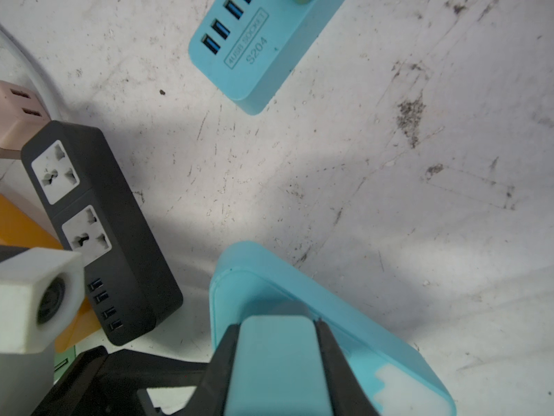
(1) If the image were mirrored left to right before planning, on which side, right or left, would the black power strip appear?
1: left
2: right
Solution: 2
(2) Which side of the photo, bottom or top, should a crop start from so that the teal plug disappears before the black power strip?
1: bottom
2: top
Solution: 2
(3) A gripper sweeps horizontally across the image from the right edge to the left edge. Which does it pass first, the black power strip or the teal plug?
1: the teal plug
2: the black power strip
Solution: 1
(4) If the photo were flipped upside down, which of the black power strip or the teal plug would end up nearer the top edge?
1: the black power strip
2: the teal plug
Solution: 1
